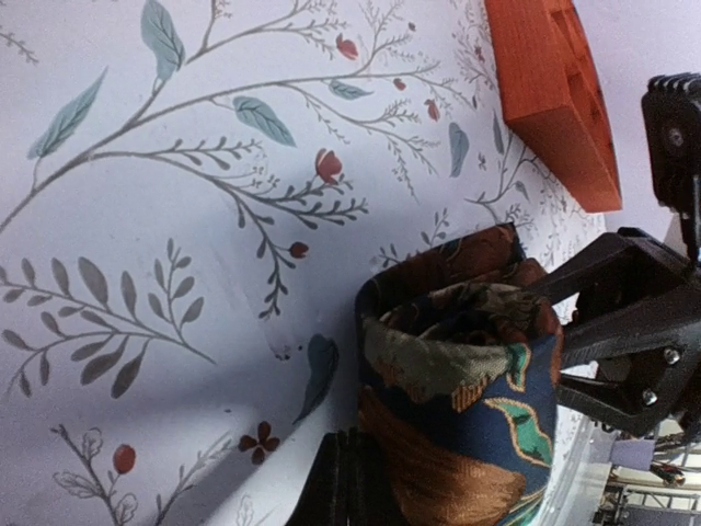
At what distance from the camera does pixel (398, 480) appear in inches? A rough figure will do. Say it as you would aloud. -> three inches
how far away is pixel (567, 411) from the camera in this shot
(in inches) A rough figure will do. Say it as you would aloud. -> twelve inches
how far between pixel (594, 422) and pixel (398, 480)
(in inches) A rough figure will do. Say it as you would aloud. -> nineteen inches
Pixel (227, 238) and pixel (594, 422): which one is nearer to the camera? -> pixel (227, 238)
Does pixel (326, 160) fall at a range of less than 7 inches from the camera? Write 1 for yes and 0 for no. -> 1
Find the distance between pixel (521, 209) and the camera. (in inches) A rough figure will do. Say it as you would aloud. -> nine inches
